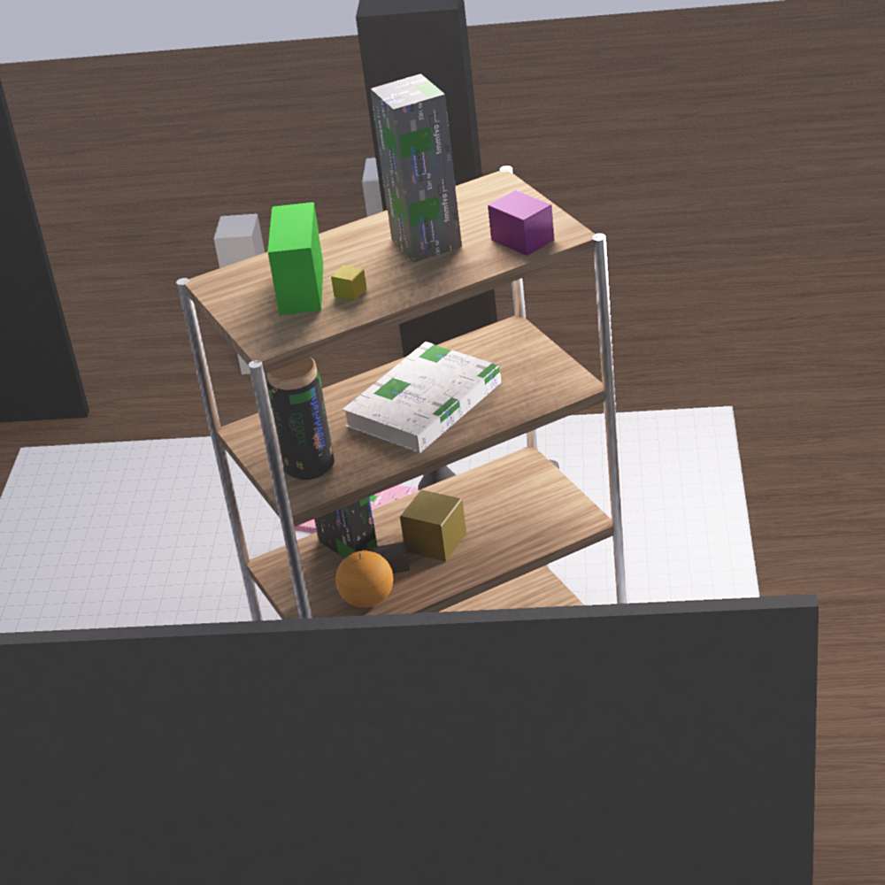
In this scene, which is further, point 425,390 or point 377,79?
point 377,79

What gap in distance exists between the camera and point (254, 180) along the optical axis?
6.04m

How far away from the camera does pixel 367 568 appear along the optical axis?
2.35 m

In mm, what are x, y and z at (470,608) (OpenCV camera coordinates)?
(42, 250, 2708)

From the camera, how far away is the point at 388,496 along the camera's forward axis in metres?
2.96

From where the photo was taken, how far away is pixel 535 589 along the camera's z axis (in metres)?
2.73

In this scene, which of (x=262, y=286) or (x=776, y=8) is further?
(x=776, y=8)

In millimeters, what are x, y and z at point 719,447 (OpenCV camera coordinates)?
(460, 8, 2997)

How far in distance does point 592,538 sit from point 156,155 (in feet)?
13.65

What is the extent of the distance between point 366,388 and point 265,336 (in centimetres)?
32.1

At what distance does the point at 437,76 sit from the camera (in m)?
4.26

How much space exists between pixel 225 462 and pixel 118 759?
1.474 ft

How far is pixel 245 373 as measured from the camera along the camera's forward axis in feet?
16.64

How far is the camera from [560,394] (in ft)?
7.69

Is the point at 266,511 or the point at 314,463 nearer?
the point at 314,463

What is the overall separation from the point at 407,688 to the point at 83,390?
3113mm

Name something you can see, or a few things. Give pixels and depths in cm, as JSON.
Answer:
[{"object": "book", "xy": [422, 396], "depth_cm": 232.4}]

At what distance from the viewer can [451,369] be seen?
236.9 cm
